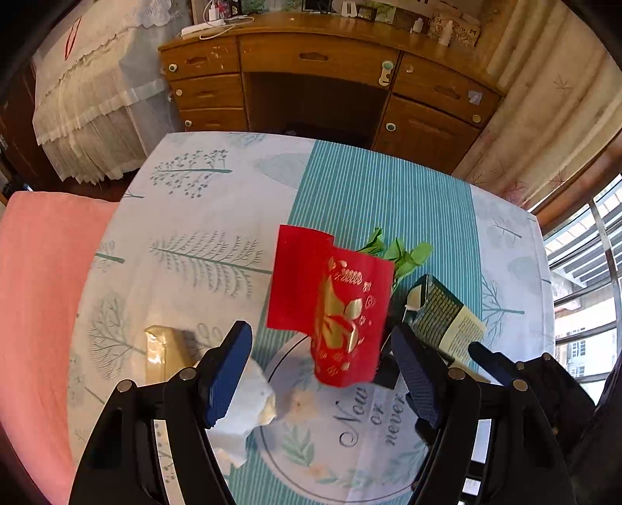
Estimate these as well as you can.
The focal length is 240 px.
Give me the depth of the point at (415, 242).
Answer: 240 millimetres
Okay, the point at (380, 282) versus the point at (161, 144): which one's closer to the camera?
Answer: the point at (380, 282)
What's the range from the camera to the red gold-printed packet seen at (330, 307)?
Answer: 136 millimetres
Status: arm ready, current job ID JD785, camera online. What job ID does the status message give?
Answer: The job ID is JD785.
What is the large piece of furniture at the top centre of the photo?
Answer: It is a brown wooden desk with drawers.
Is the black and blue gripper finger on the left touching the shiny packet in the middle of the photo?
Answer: No, there is a clear gap between that finger and the packet.
Estimate depth: the point at (470, 200).
Answer: 275 millimetres
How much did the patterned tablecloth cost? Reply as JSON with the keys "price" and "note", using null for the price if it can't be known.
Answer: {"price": null, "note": "The photo doesn't show what the tablecloth cost, so I can't tell."}
